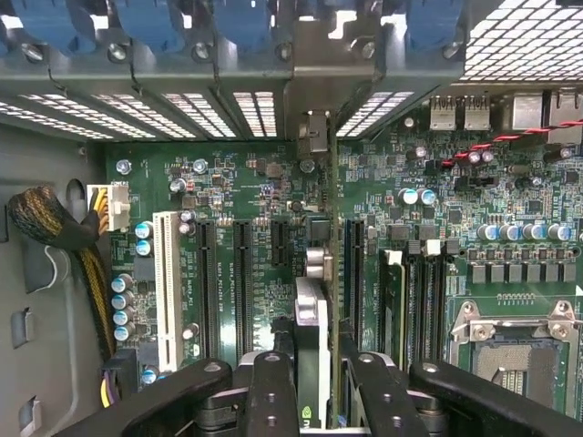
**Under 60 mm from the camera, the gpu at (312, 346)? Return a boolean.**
false

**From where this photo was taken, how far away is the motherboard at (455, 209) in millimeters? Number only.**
200

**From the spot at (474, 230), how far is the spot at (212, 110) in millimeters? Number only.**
158

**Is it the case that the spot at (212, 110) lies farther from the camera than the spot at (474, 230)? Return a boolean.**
false

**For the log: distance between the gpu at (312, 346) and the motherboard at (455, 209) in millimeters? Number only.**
125

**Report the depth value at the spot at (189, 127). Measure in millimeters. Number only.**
157

